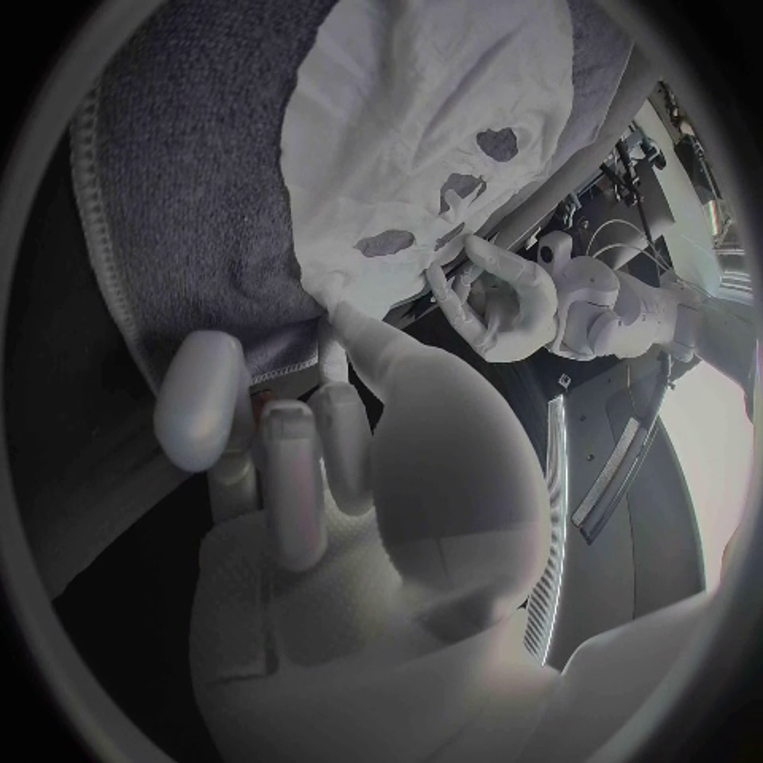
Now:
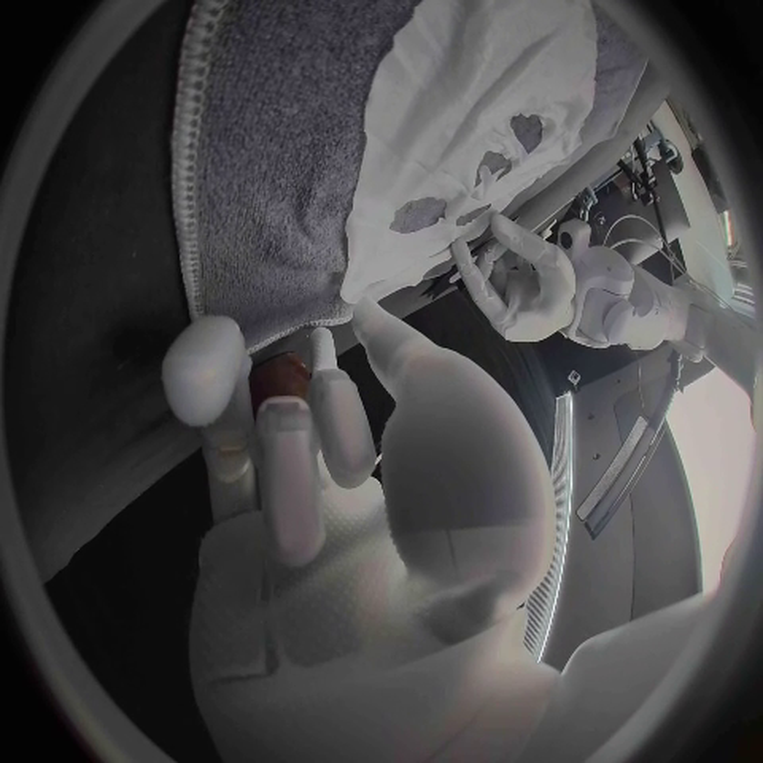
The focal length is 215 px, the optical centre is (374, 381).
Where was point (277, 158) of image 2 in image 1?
[195, 242]
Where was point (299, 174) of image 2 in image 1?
[224, 248]
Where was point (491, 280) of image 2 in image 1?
[470, 302]
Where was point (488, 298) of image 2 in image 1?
[466, 321]
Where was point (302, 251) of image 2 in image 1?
[247, 314]
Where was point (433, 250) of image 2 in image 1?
[403, 278]
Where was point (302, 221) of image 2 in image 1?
[240, 288]
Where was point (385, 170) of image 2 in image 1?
[325, 219]
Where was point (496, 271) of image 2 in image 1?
[474, 291]
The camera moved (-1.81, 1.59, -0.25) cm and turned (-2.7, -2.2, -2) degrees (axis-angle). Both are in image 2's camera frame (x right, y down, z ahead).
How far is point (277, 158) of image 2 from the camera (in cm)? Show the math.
In image 1: (195, 242)
Lens distortion: too large to triangulate
Depth: about 4.3 cm
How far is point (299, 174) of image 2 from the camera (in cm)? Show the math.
In image 1: (224, 248)
Lens distortion: too large to triangulate
Depth: about 5.1 cm
